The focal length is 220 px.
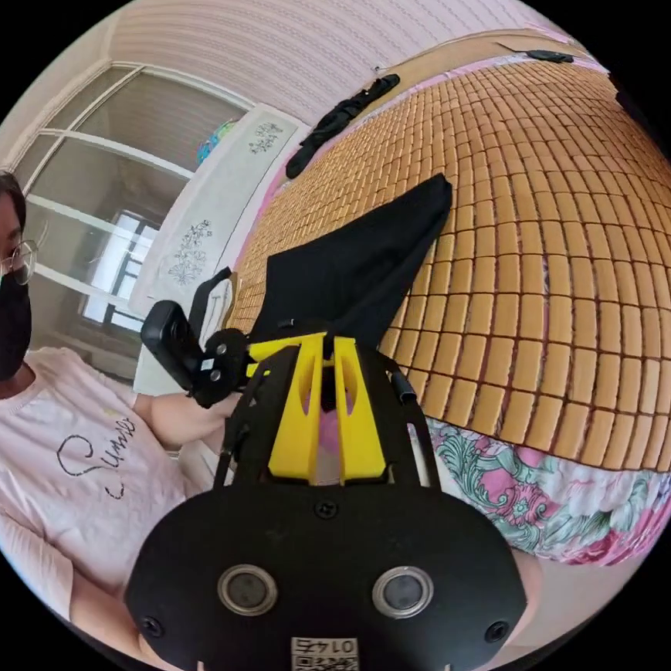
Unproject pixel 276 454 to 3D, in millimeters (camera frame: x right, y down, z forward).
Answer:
(-18, 37, 61)

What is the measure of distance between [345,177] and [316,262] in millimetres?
278

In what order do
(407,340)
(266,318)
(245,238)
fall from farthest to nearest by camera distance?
(245,238) → (266,318) → (407,340)

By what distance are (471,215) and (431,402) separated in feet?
0.683

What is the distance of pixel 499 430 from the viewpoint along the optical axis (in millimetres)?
132

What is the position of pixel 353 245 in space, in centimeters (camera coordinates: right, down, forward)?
(2.9, -14.4, 33.0)

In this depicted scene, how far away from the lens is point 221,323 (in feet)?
2.563

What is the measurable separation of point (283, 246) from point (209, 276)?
766 millimetres

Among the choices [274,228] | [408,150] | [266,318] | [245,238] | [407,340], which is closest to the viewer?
[407,340]

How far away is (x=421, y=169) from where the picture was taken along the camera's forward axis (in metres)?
0.277

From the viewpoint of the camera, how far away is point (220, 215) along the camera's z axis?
1.098m

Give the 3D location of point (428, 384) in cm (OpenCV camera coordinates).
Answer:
(8.8, 4.6, 19.1)

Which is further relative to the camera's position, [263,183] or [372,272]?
[263,183]

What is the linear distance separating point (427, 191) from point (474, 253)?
122mm

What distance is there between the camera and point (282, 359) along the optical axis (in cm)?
9.8

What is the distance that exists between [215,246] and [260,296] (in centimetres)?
81.6

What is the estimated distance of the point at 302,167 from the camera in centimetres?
86.4

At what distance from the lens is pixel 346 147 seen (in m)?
0.557

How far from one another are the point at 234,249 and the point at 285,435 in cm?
137.3

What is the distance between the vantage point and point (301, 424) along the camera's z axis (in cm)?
7.1

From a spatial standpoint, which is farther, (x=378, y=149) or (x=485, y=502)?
(x=378, y=149)

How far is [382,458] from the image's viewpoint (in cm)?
6.1

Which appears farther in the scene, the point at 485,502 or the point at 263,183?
the point at 263,183
